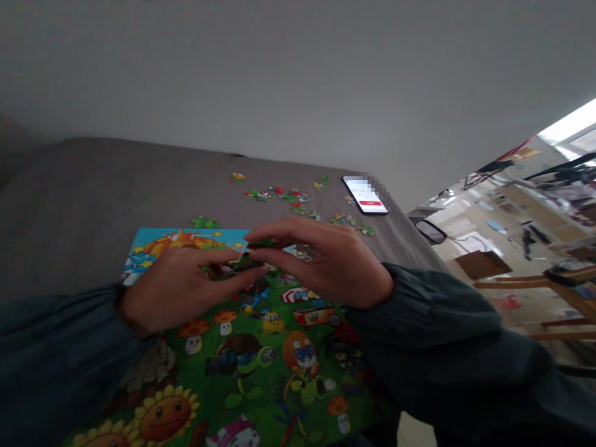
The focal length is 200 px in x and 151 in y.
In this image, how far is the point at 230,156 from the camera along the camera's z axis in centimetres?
43.9

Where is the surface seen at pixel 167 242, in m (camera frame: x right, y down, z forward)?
(-0.173, 0.033, 0.255)

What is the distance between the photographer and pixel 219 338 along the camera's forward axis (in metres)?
0.202

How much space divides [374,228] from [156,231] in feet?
1.318

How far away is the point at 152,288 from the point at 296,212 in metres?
0.285

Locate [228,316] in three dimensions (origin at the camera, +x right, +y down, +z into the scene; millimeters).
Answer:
(-79, 139, 220)

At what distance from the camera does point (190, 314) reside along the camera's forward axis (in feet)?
0.500

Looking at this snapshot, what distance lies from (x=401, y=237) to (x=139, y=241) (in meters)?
0.478

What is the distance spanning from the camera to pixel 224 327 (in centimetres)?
21.1

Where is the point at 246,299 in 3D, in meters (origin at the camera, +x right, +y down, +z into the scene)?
(-0.063, 0.125, 0.240)

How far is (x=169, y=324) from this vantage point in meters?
0.144

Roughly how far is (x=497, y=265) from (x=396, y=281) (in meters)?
2.014

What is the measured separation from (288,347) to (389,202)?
47.8 cm

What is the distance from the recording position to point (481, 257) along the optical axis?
1.647 meters

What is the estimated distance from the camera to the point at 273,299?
9.96 inches

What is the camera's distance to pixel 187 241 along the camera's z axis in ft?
0.880

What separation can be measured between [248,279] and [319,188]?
0.352 meters

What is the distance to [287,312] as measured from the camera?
249 millimetres
